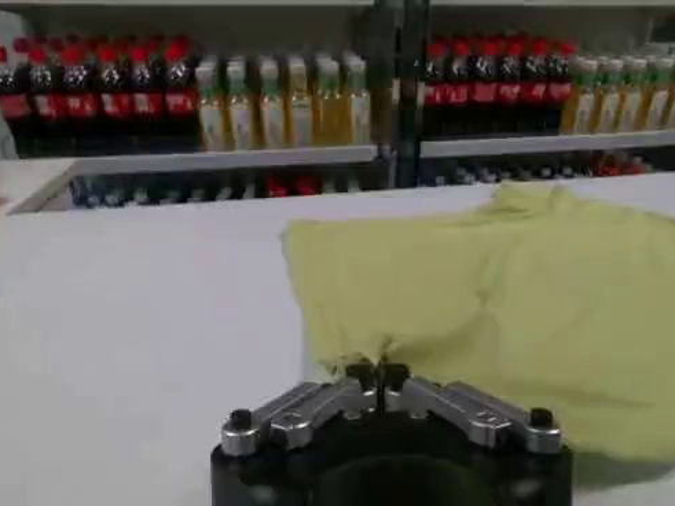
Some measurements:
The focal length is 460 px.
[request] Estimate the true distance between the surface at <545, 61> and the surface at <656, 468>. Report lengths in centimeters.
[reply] 114.5 cm
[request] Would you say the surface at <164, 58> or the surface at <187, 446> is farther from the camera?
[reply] the surface at <164, 58>
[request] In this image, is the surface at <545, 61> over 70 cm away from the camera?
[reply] yes
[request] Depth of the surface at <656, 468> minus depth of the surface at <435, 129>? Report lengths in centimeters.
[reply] -92.8 cm
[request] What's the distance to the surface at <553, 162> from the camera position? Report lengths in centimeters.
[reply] 146.6 cm
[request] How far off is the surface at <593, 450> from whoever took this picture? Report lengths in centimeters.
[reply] 27.6 cm
